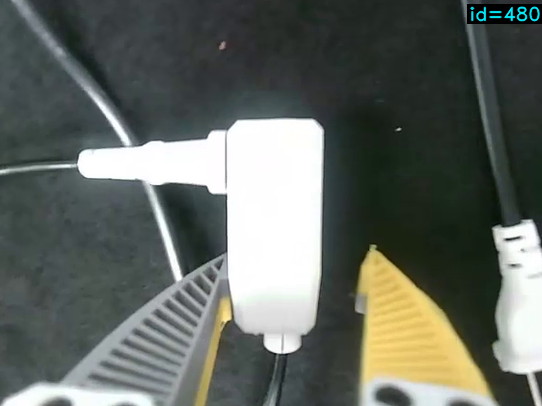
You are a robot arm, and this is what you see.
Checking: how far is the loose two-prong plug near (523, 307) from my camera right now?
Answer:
114 mm
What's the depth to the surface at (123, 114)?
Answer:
122 mm
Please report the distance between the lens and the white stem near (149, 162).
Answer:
108 mm
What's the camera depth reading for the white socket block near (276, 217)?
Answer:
97 mm
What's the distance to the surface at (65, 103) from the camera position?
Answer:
122 mm
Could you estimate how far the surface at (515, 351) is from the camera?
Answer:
115 mm
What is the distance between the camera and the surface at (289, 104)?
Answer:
118 mm
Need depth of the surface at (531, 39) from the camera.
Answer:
110 mm
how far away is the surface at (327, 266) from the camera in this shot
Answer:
127 mm
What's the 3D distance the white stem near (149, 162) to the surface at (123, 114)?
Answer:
24 mm
